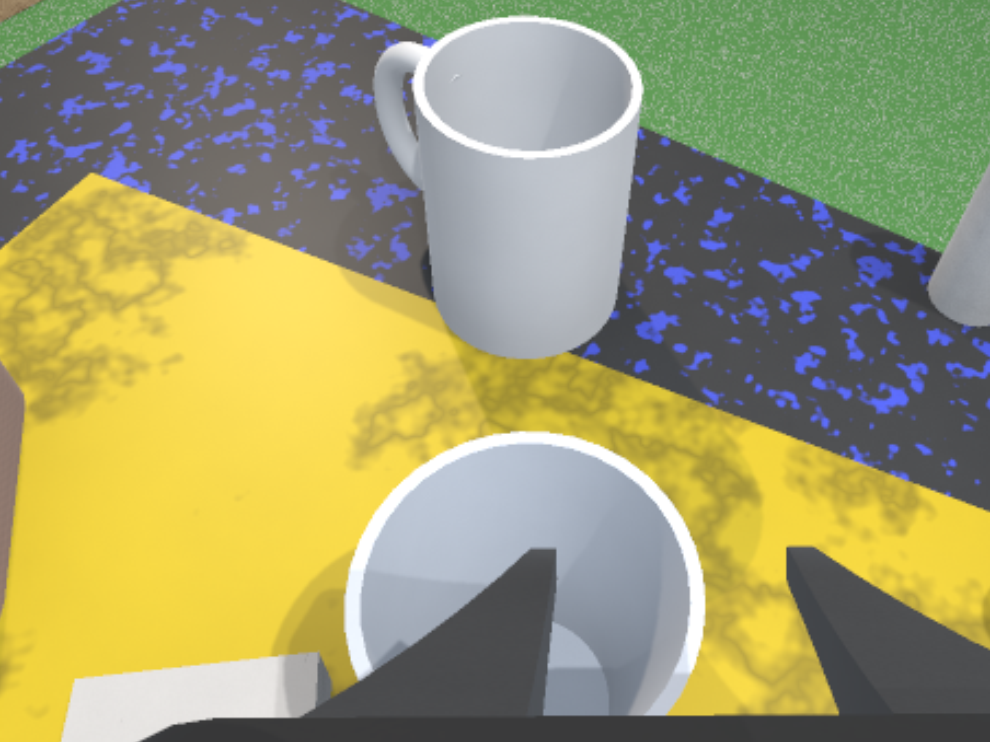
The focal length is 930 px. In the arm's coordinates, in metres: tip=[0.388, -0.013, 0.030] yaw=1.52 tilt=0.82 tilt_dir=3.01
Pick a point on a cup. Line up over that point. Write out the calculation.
Cup: at (509, 511)
Where the gripper would land if lowered vertically: (625, 718)
Gap right in the picture ≈ -0.029 m
Gap up in the picture ≈ 0.040 m
Picture right, in the arm's axes = (cos(yaw), sin(yaw)) = (cos(1.52), sin(1.52)) = (0.051, 0.999)
Picture up, in the arm's axes = (-sin(yaw), cos(yaw)) = (-0.999, 0.051)
Move = gap right * picture right + gap up * picture up = -0.029 * (0.051, 0.999) + 0.040 * (-0.999, 0.051) = (-0.041, -0.027) m
Goal = tip + move = (0.388, -0.013) + (-0.041, -0.027) = (0.347, -0.040) m
Length of the move = sqrt((-0.041)^2 + (-0.027)^2) = 0.049 m
Lined up before the move (within 0.02 m)? 0.049 >= 0.02, so no
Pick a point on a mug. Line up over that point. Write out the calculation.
Mug: at (509, 206)
Where the gripper would land if lowered vertically: (625, 718)
Gap right in the picture ≈ -0.034 m
Gap up in the picture ≈ 0.124 m
Picture right, in the arm's axes = (cos(yaw), sin(yaw)) = (cos(1.52), sin(1.52)) = (0.051, 0.999)
Picture up, in the arm's axes = (-sin(yaw), cos(yaw)) = (-0.999, 0.051)
Move = gap right * picture right + gap up * picture up = -0.034 * (0.051, 0.999) + 0.124 * (-0.999, 0.051) = (-0.126, -0.028) m
Goal = tip + move = (0.388, -0.013) + (-0.126, -0.028) = (0.262, -0.041) m
Length of the move = sqrt((-0.126)^2 + (-0.028)^2) = 0.129 m
Lined up before the move (within 0.02 m)? 0.129 >= 0.02, so no
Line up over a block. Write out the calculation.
Block: at (176, 699)
Where the gripper would land if lowered vertically: (625, 718)
Gap right in the picture ≈ -0.107 m
Gap up in the picture ≈ 0.006 m
Picture right, in the arm's axes = (cos(yaw), sin(yaw)) = (cos(1.52), sin(1.52)) = (0.051, 0.999)
Picture up, in the arm's axes = (-sin(yaw), cos(yaw)) = (-0.999, 0.051)
Move = gap right * picture right + gap up * picture up = -0.107 * (0.051, 0.999) + 0.006 * (-0.999, 0.051) = (-0.011, -0.107) m
Goal = tip + move = (0.388, -0.013) + (-0.011, -0.107) = (0.377, -0.120) m
Length of the move = sqrt((-0.011)^2 + (-0.107)^2) = 0.108 m
Lined up before the move (within 0.02 m)? 0.108 >= 0.02, so no
